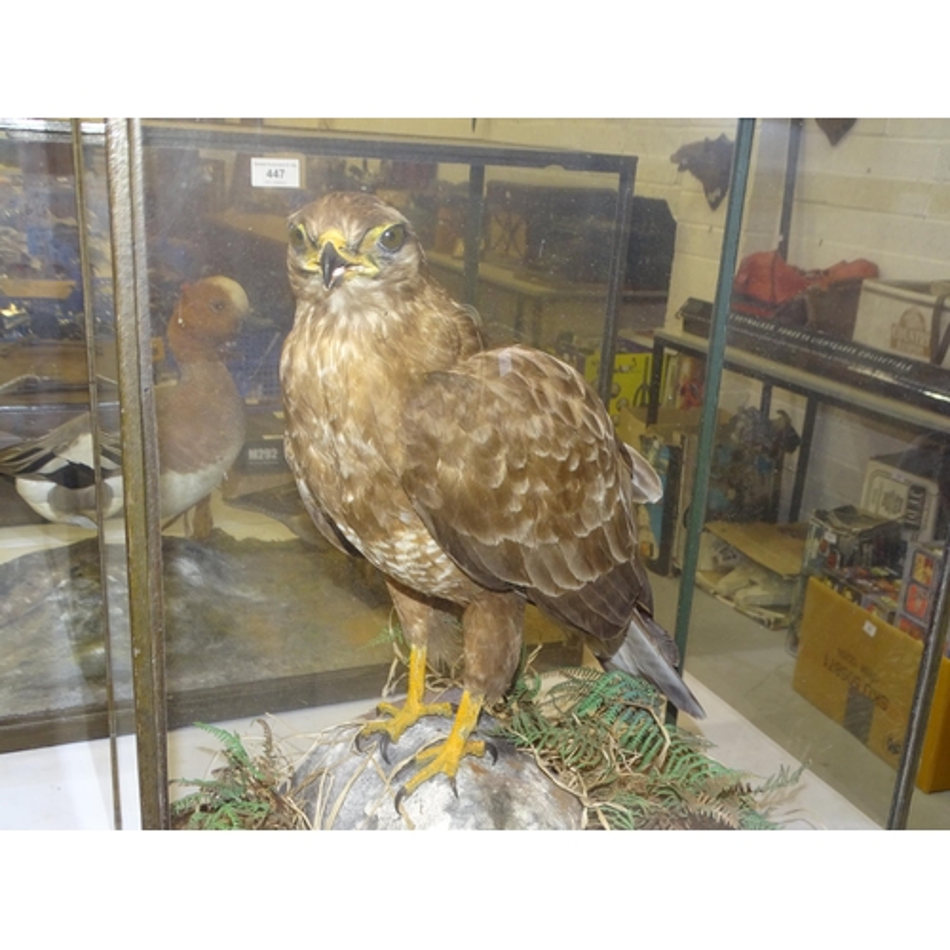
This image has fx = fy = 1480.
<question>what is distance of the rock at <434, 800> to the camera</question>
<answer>40.6 inches</answer>
